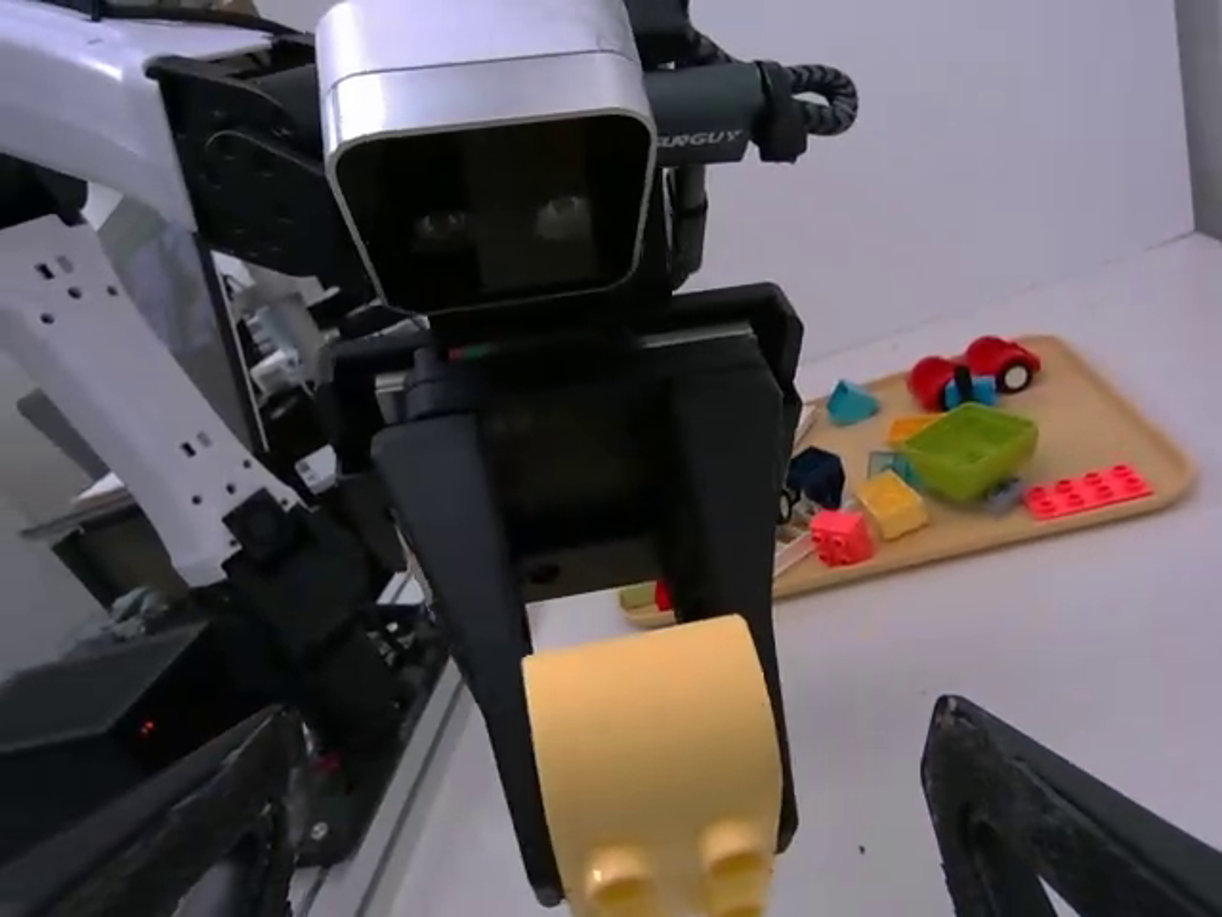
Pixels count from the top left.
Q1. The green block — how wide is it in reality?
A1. 7.8cm

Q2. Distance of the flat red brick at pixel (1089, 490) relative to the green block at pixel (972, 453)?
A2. 7.4cm

